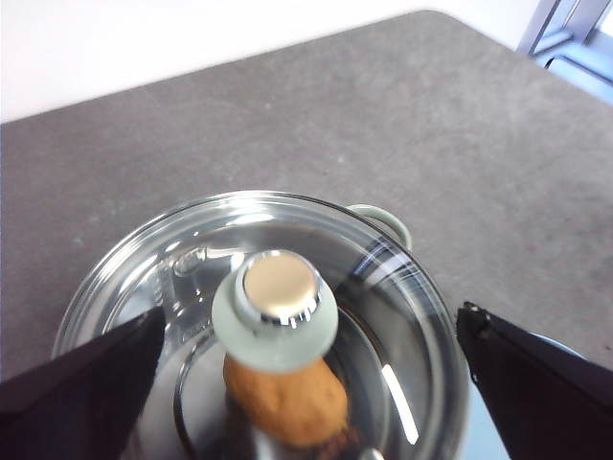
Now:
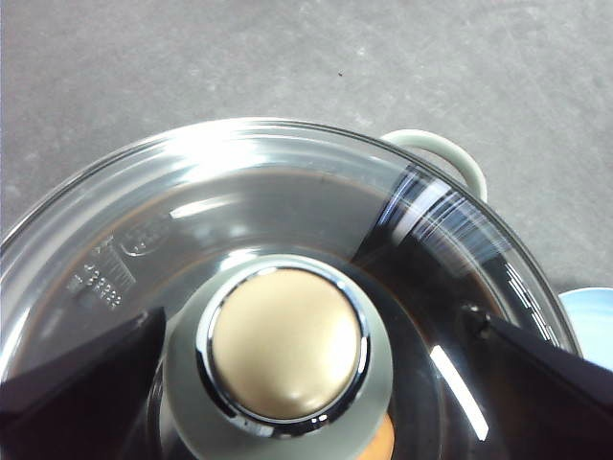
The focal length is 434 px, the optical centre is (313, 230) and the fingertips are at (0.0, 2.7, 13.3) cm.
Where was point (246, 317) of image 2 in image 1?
[261, 274]
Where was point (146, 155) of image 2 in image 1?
[197, 209]
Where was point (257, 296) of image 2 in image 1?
[267, 265]
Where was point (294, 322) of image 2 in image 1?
[284, 277]
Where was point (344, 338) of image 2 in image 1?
[308, 285]
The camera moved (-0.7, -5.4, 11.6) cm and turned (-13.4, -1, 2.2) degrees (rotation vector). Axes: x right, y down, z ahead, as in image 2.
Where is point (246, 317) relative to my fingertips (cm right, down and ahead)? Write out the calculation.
Match in image 1: (261, 274)
Lens distortion: small
Without the rotation = (261, 274) rotated by (13.4, 1, -2.2) degrees = (268, 174)
Shift in y = 174 - 317 = -143 px
Pixels from centre = 174 - 230 = -56 px
Depth = (focal length · move down - pixels from centre · move ahead) / shift = (434 · (-5.4) - (-56) · 11.6) / (-143) = (-2343.6 - (-649.6)) / (-143) = -1694 / (-143) = 11.8 cm
Right of the camera = (x - centre x) · depth / focal length = (246 - 313) · 11.8 / 434 = -1.8 cm
Down from the camera = (y - centre y) · depth / focal length = (317 - 230) · 11.8 / 434 = 2.4 cm
Offset = (right, down, depth) - fingertips = (-1.8, 2.4, 11.8) - (0.0, 2.7, 13.3) = (-1.8, -0.3, -1.5) cm
Would the fingertips close on that exact spot? yes
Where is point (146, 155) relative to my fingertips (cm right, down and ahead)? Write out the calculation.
Match in image 1: (197, 209)
Lens distortion: small
Without the rotation = (197, 209) rotated by (13.4, 1, -2.2) degrees = (198, 109)
Shift in x = 198 - 146 = 52 px
Pixels from centre = 198 - 313 = -115 px
Depth = (focal length · move right - pixels from centre · move ahead) / shift = (434 · (-0.7) - (-115) · 11.6) / 52 = (-303.8 - (-1334)) / 52 = 1030.2 / 52 = 19.8 cm
Right of the camera = (x - centre x) · depth / focal length = (146 - 313) · 19.8 / 434 = -7.6 cm
Down from the camera = (y - centre y) · depth / focal length = (155 - 230) · 19.8 / 434 = -3.4 cm
Offset = (right, down, depth) - fingertips = (-7.6, -3.4, 19.8) - (0.0, 2.7, 13.3) = (-7.6, -6.1, 6.5) cm
Would the fingertips close on that exact spot? no
